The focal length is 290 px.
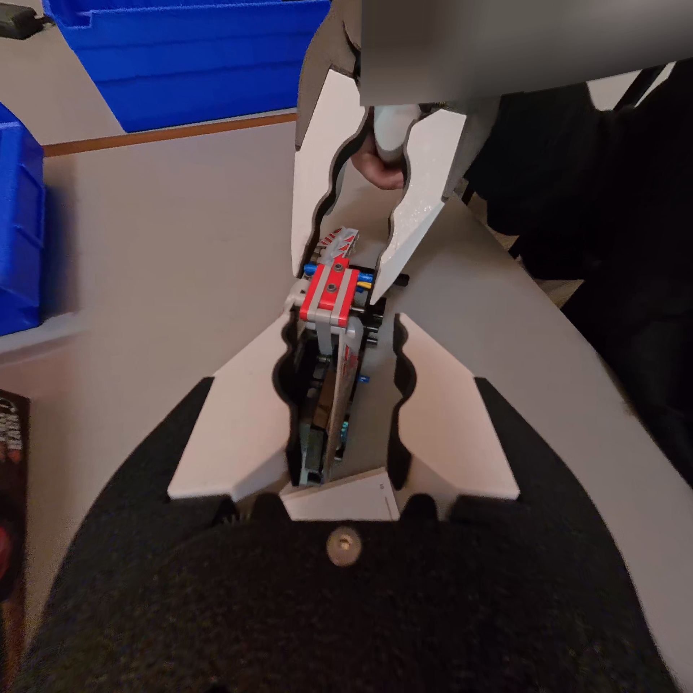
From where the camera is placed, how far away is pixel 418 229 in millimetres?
154

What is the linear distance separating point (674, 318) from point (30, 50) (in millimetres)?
846

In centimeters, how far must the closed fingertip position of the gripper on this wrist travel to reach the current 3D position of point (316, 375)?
3.6

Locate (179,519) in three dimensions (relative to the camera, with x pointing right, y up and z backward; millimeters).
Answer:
(-33, -34, -57)

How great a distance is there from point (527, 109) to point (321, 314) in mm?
228

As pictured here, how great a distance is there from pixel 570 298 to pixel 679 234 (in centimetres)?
11.0

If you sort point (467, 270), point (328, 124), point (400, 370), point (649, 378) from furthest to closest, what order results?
1. point (467, 270)
2. point (649, 378)
3. point (328, 124)
4. point (400, 370)

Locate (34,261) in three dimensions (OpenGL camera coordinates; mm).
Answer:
(-242, 66, -225)

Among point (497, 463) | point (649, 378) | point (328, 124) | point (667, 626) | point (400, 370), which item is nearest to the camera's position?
point (497, 463)

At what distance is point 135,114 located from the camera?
0.345 meters

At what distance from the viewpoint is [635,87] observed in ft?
1.501

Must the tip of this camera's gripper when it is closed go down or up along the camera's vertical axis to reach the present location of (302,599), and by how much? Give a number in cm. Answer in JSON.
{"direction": "down", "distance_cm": 5.3}

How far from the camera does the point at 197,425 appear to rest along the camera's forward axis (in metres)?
0.077

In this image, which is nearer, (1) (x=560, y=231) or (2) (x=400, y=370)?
(2) (x=400, y=370)

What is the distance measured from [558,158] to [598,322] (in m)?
0.145

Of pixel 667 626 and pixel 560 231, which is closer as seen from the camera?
pixel 667 626

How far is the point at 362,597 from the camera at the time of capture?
0.044m

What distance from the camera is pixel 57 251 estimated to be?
267 millimetres

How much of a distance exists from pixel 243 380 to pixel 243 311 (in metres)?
0.176

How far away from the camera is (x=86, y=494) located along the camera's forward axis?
7.22 inches

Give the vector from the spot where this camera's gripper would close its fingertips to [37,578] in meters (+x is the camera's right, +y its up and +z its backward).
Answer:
(-0.174, -0.145, -0.011)

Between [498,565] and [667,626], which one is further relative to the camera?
[667,626]

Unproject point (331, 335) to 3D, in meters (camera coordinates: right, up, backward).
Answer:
(-0.008, 0.006, -0.158)

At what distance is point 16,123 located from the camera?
264 millimetres

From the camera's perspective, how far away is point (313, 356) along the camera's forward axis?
0.167m

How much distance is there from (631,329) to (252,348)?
0.285 m

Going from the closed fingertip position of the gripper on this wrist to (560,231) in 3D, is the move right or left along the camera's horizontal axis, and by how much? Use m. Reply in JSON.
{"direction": "right", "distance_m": 0.225}
